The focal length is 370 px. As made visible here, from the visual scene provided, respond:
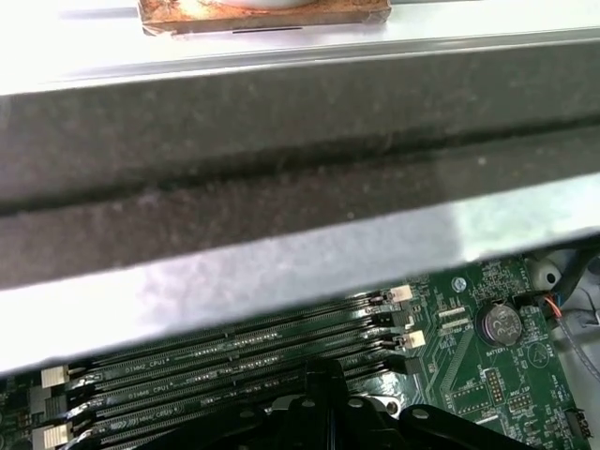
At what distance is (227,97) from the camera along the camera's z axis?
0.092ft

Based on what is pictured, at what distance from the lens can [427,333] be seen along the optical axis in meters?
0.178

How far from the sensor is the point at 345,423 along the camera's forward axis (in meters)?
0.089

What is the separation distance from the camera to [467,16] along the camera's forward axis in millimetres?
264

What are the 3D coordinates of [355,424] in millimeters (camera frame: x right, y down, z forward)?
(13, 45, 85)

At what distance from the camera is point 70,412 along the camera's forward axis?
0.140 metres

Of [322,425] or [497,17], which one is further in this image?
[497,17]

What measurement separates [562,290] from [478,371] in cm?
8.1

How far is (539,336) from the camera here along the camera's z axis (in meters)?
0.192

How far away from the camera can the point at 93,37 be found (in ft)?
0.696

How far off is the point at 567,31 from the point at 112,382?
37.4 centimetres

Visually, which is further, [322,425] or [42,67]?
[42,67]

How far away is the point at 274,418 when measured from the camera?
0.087 m

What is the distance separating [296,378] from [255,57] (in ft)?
0.611

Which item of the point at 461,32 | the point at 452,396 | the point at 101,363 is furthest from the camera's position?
the point at 461,32

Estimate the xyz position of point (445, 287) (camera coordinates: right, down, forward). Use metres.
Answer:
(0.075, 0.029, 0.190)

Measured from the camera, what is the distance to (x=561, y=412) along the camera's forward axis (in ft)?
0.604

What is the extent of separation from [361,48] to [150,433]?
246 mm

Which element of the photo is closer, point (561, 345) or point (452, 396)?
point (452, 396)

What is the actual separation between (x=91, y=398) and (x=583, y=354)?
0.218 m

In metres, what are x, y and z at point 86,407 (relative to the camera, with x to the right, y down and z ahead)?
(-0.084, 0.070, 0.145)

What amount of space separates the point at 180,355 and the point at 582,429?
0.196m

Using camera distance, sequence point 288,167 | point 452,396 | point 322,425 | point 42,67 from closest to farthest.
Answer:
point 288,167 → point 322,425 → point 452,396 → point 42,67
